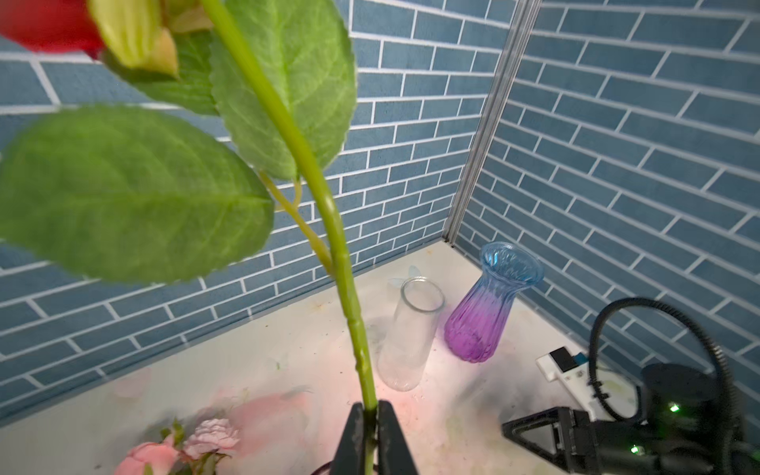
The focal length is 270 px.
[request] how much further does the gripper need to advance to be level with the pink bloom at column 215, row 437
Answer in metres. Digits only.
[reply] 0.153
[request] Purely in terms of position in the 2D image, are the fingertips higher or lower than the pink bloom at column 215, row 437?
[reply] higher
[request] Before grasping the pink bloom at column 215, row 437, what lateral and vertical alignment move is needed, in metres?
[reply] 0.210 left; 0.280 down
